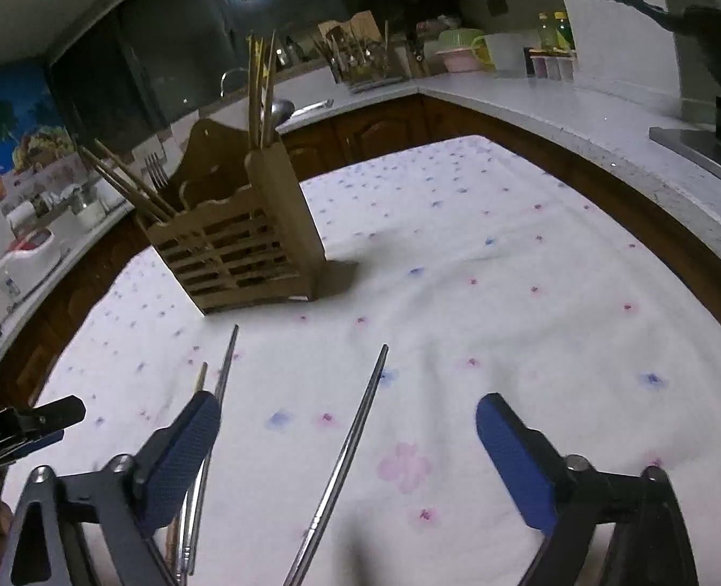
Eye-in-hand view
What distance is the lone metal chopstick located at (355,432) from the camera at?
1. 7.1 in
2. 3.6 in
1
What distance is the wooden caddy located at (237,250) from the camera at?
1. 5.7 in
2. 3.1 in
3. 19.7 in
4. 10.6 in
4
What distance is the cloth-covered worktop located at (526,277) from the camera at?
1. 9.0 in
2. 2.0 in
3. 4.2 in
1
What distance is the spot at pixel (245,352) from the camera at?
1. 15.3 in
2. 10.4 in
2
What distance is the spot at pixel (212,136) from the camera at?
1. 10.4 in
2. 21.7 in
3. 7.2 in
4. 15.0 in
1
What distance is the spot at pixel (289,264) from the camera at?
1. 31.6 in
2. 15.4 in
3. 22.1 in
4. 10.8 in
4
